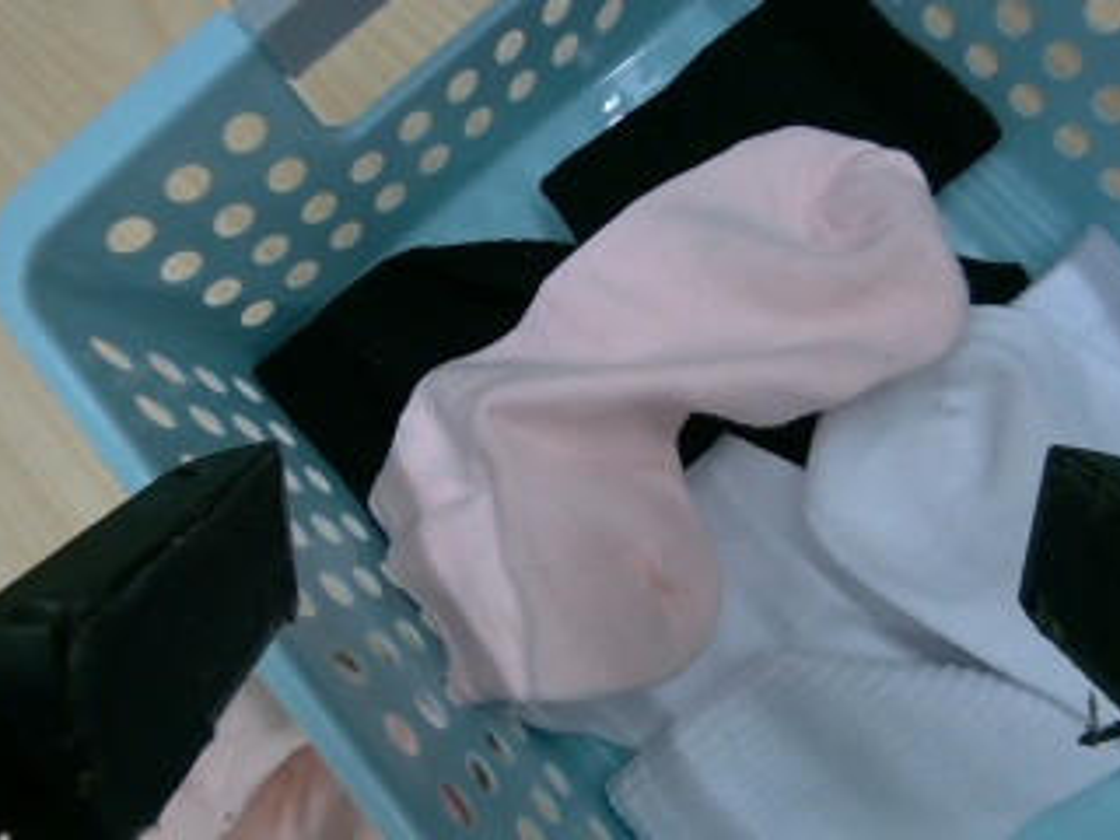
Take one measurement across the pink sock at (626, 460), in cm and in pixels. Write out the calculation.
Actual size ≈ 14.1 cm
Opposite edges: (436, 621), (931, 204)
Apparent size = sqrt((931 - 436)^2 + (621 - 204)^2) = 647 px
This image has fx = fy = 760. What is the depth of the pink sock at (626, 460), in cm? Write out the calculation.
Depth = focal length * actual size / apparent size = 760 * 14.1 / 647 = 16.6 cm
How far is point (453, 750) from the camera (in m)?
0.139
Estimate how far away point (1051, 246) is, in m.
0.198
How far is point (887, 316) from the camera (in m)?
0.163
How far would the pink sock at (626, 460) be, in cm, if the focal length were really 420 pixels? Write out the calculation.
Depth = focal length * actual size / apparent size = 420 * 14.1 / 647 = 9.2 cm
